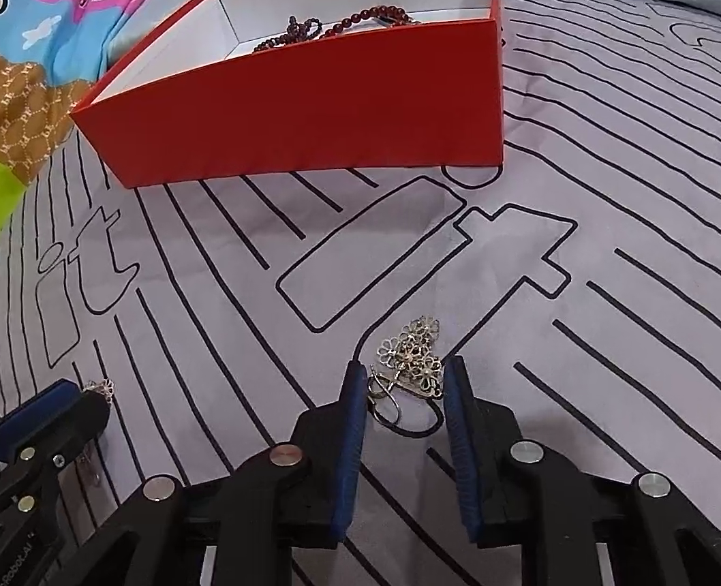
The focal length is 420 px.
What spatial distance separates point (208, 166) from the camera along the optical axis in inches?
7.99

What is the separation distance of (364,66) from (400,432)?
12.3 centimetres

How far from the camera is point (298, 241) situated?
0.170 metres

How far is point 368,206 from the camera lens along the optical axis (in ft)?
0.556

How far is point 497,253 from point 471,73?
0.211 ft

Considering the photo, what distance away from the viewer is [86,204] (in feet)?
0.814

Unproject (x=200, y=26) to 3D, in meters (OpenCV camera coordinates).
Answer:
(-0.134, -0.207, 0.269)

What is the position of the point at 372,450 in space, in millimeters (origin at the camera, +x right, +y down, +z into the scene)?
(3, 48, 122)

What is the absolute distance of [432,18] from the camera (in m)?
0.252

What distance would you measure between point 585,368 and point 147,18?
547 millimetres

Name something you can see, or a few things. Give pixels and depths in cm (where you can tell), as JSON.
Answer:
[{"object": "dark red bead string", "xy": [352, 20]}, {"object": "grey striped sheet", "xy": [677, 324], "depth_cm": 10.9}]

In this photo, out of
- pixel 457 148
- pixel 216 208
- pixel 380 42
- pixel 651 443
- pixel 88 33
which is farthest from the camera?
pixel 88 33

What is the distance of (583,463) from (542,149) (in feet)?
0.416

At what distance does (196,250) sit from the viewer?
0.186 metres

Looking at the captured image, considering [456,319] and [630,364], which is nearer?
[630,364]

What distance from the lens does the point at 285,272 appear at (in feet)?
0.537

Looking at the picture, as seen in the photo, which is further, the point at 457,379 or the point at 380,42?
the point at 380,42

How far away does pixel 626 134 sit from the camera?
0.152 metres
